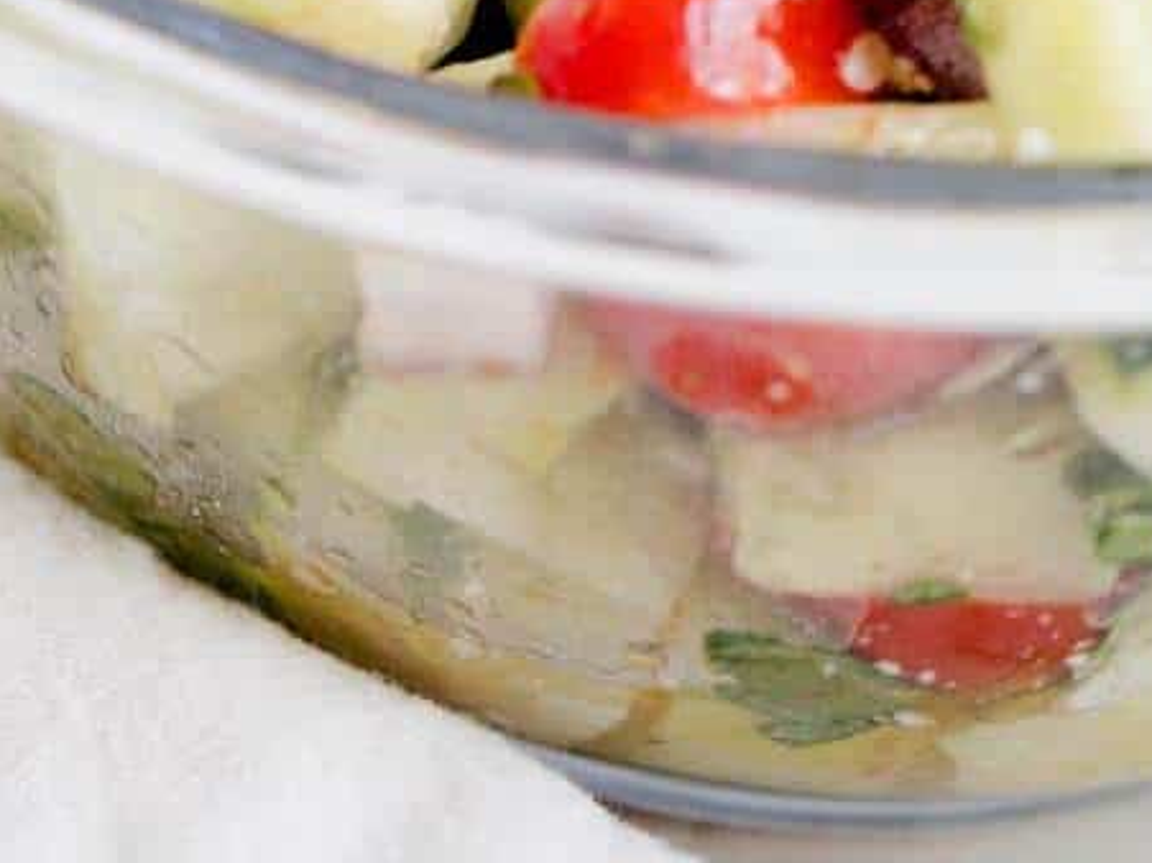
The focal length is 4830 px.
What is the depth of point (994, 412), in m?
0.277
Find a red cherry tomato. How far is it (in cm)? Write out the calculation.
Pixel: (780, 363)
Edges: (596, 333), (974, 358)
Size in pixels = sqrt((974 - 596)^2 + (358 - 333)^2) = 379 px
True size: about 2.2 cm
Depth = focal length * true size / size in pixels = 4830 * 2.2 / 379 = 28.0 cm
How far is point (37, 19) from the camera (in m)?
0.282
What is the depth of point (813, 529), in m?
0.283
